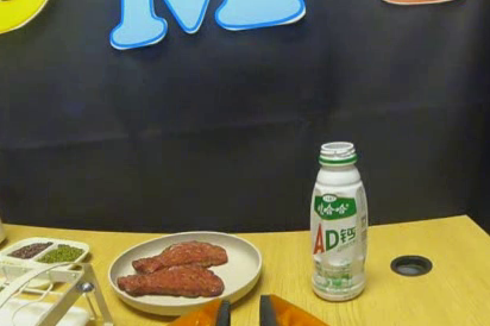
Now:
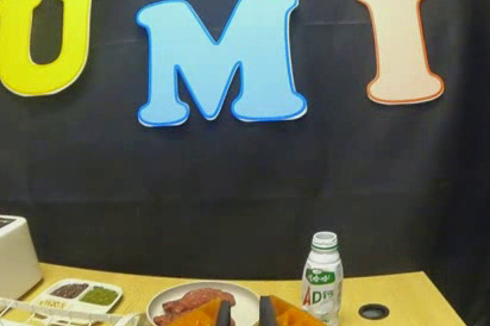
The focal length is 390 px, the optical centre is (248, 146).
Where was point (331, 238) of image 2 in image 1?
[345, 148]
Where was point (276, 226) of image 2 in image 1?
[279, 156]
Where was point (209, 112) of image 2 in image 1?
[190, 24]
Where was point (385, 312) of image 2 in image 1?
[425, 265]
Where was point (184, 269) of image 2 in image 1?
[169, 219]
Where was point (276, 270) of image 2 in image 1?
[280, 215]
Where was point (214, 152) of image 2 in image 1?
[199, 72]
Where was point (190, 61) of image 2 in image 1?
out of view
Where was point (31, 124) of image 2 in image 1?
out of view
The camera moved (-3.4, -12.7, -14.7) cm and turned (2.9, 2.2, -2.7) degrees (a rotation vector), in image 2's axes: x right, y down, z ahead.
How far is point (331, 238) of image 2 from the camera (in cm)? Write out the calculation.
In image 1: (345, 148)
Lens distortion: too large to triangulate
Depth ≈ 53.2 cm
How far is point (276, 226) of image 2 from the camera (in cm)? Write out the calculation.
In image 1: (279, 156)
Lens distortion: too large to triangulate
Depth ≈ 78.6 cm
